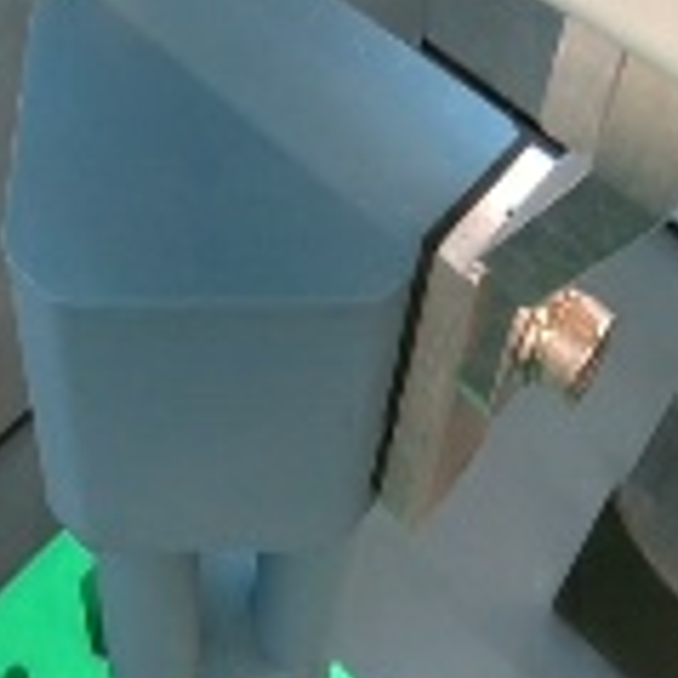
Q1. Compute the depth of the spot at pixel (544, 247) in camera coordinates. (Unit: m) Round it.
A1. 0.12

Q2. Let me know the depth of the spot at pixel (293, 185). (Unit: m) Round it.
A2. 0.12

Q3. Tell me how far into the scene the spot at pixel (481, 316) sits, measured from the camera. (Unit: m) Round it.
A3. 0.12

Q4. the depth at the spot at pixel (413, 583), in m? Round it.
A4. 0.45

